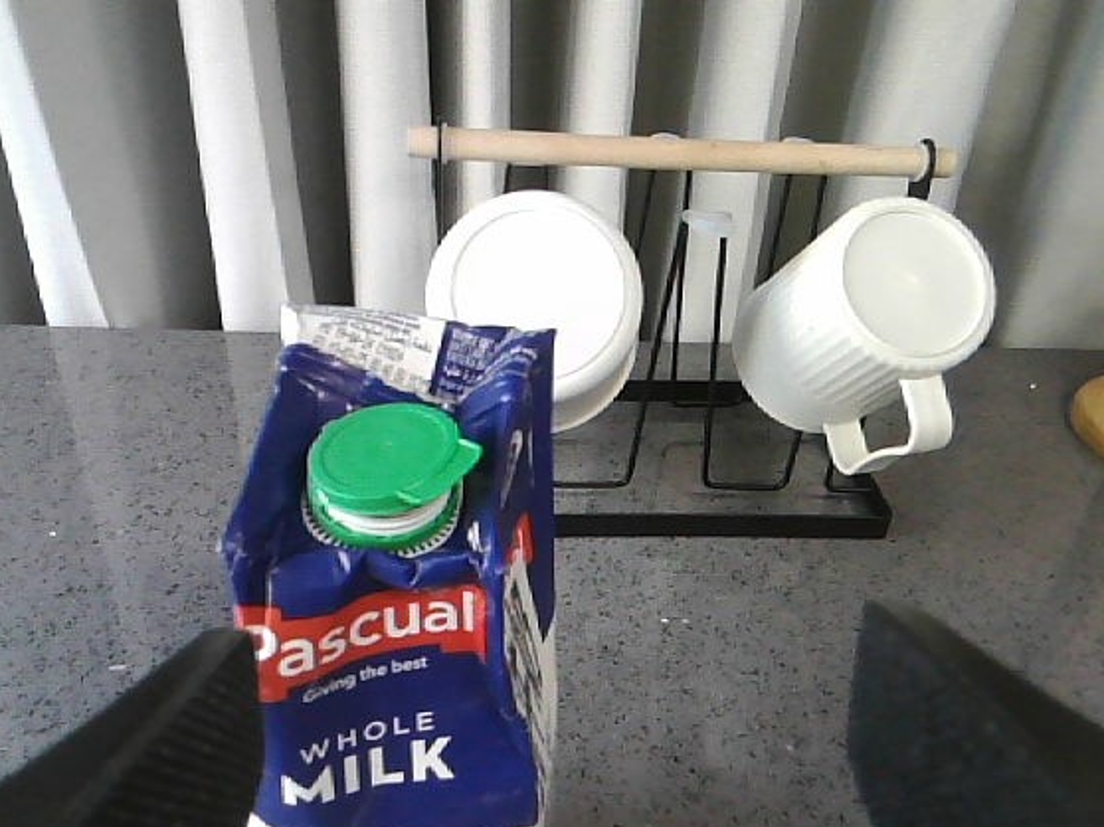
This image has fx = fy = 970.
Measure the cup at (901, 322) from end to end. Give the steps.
Actual size: about 11.4 cm
Endpoints: (784, 423), (984, 252)
Size in pixels = sqrt((984 - 784)^2 + (423 - 252)^2) = 263 px
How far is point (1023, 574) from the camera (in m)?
0.473
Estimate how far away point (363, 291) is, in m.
0.607
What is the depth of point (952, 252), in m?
0.393
